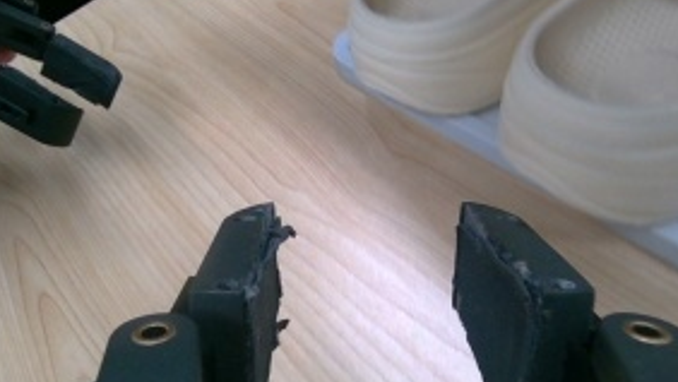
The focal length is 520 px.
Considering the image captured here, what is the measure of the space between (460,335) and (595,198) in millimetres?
69

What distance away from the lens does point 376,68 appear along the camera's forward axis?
244 millimetres

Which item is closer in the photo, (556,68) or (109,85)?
(556,68)

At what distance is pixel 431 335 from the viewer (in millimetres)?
199

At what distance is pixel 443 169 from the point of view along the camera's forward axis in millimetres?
249

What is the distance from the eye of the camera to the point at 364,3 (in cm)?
23.7

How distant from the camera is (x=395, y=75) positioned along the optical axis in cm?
23.9

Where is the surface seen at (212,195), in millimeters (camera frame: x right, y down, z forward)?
(-66, 3, 272)

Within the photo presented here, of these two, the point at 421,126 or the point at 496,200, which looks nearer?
the point at 496,200

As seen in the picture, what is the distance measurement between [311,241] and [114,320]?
9.8cm

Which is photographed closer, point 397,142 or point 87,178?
point 397,142

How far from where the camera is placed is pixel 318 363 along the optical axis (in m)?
0.202

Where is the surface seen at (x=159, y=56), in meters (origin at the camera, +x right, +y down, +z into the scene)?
(-0.126, -0.094, 0.368)

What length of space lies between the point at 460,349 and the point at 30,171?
0.279m

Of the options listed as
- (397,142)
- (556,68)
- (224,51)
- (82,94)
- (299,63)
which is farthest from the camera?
(224,51)

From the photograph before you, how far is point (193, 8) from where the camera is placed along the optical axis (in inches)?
15.77

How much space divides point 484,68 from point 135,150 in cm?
20.3

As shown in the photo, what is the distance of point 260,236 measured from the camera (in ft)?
0.291

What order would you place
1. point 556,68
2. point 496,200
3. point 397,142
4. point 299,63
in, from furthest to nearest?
point 299,63 > point 397,142 > point 496,200 > point 556,68

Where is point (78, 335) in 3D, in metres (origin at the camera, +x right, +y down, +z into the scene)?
(-0.121, 0.067, 0.235)

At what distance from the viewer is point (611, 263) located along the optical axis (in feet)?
0.663

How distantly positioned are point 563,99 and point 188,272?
174mm

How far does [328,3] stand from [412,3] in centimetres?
11.5
